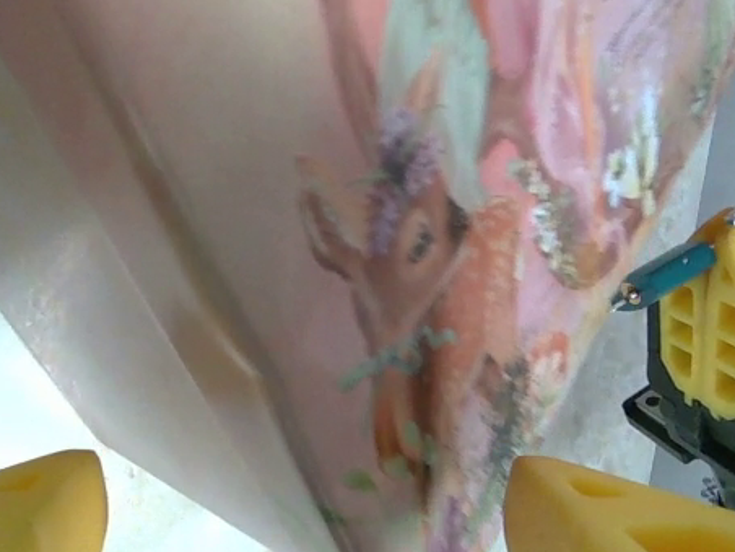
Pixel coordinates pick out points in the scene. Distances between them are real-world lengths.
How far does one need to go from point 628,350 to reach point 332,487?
0.490 meters

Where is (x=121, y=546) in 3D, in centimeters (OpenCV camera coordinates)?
(-6.2, 6.8, 15.6)

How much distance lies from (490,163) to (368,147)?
0.103ft

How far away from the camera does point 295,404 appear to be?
0.228 feet

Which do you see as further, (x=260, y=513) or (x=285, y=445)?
(x=260, y=513)

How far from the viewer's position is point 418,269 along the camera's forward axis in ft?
0.271

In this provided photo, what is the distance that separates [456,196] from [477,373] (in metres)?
0.031

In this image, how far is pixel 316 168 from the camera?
0.210 feet

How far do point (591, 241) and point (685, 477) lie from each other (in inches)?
25.83

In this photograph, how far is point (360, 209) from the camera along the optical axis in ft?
0.231

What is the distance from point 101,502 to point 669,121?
16.3 centimetres

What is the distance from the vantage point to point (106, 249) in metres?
0.066

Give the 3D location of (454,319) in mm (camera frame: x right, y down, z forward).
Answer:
(12, 6, 94)

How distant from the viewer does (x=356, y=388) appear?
0.076 meters

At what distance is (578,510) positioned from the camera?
3.03 inches

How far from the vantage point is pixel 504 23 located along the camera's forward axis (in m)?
0.092

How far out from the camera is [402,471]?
8.8 cm

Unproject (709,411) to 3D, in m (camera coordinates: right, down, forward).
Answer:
(0.114, 0.045, 0.228)

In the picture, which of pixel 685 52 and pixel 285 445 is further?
pixel 685 52

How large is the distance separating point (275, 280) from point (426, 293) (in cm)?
2.8

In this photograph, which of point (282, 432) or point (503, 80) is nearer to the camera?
point (282, 432)

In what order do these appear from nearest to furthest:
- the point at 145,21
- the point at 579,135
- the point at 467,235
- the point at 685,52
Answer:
the point at 145,21 < the point at 467,235 < the point at 579,135 < the point at 685,52

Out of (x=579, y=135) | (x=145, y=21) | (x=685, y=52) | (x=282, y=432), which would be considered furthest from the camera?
(x=685, y=52)
